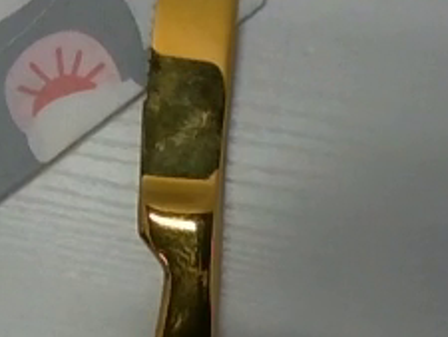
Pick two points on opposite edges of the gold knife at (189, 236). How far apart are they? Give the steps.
Real size ≈ 1.8 cm
Endpoints: (141, 234), (219, 238)
Size in the image = sqrt((219 - 141)^2 + (238 - 234)^2) = 78 px
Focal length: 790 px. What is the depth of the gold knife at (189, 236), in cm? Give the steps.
Distance from the camera = focal length * real size / size in the image = 790 * 1.8 / 78 = 18.2 cm
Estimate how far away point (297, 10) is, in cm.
17.5
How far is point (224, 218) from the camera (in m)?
0.181
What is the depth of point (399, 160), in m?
0.176
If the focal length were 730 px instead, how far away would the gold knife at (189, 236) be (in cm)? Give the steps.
Distance from the camera = focal length * real size / size in the image = 730 * 1.8 / 78 = 16.8 cm
